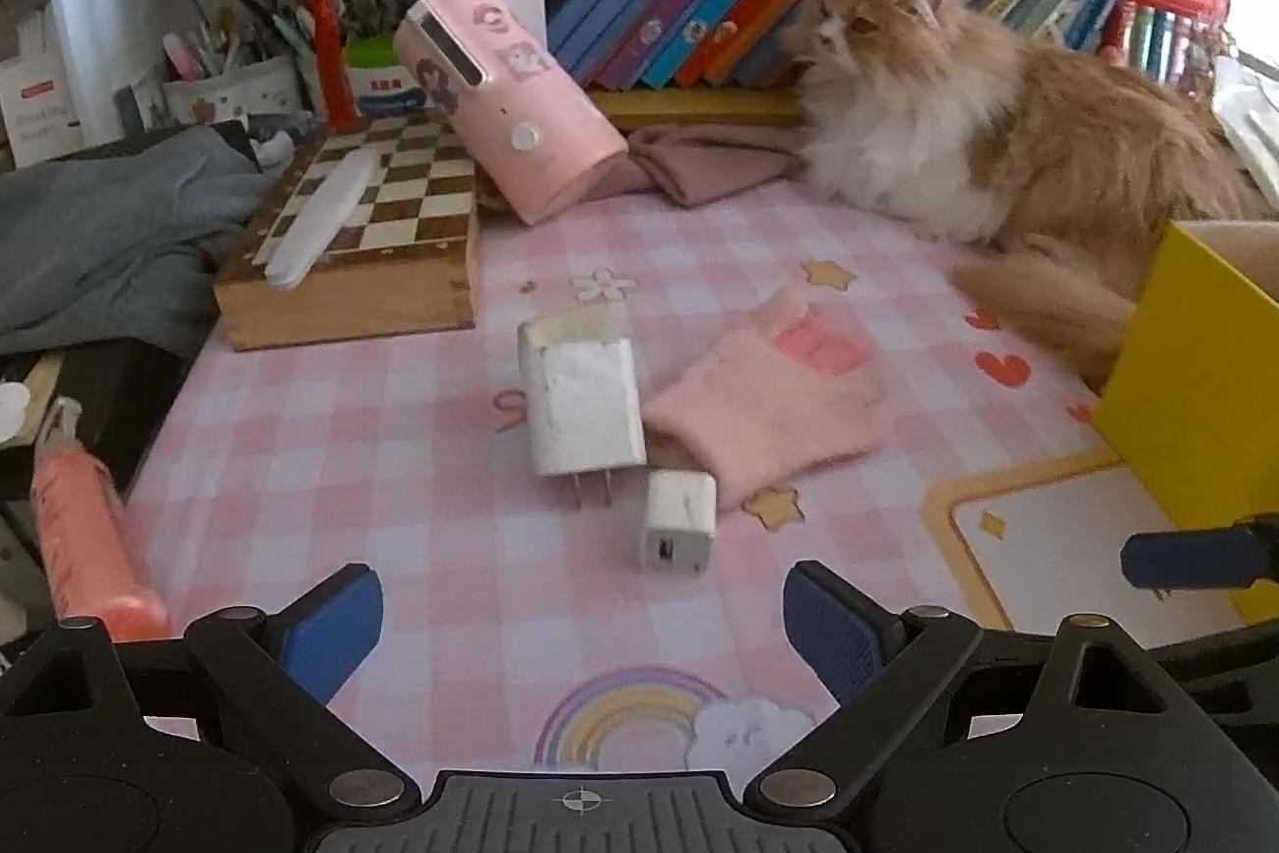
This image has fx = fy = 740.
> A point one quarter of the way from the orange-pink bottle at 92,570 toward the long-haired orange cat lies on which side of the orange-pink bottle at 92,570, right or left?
right
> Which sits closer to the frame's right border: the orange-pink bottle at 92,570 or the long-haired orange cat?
the long-haired orange cat
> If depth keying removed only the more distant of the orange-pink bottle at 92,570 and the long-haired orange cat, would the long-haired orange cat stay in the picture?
no
